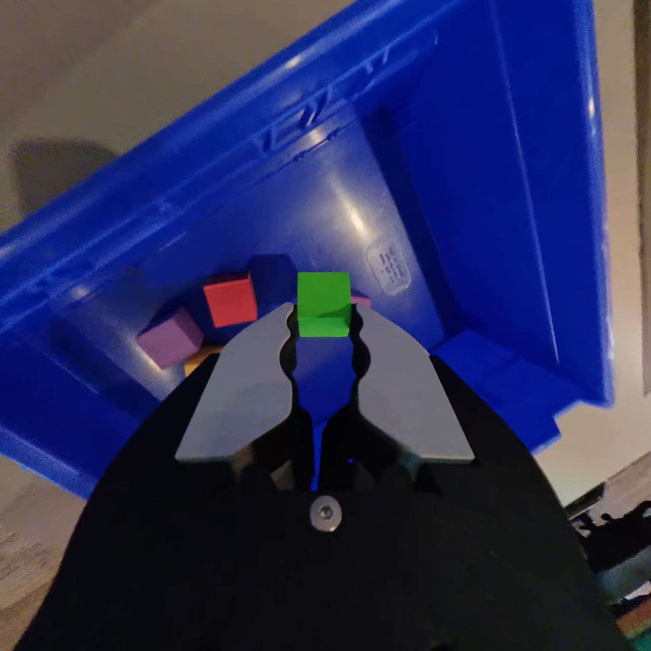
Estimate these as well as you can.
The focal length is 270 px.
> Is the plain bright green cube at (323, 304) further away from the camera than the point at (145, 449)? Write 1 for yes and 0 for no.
1
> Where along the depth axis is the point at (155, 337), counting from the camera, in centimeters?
15.9
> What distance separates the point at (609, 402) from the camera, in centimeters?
15.5
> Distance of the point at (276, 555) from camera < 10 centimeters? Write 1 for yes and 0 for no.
1
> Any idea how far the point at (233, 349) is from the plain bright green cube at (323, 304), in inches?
1.9
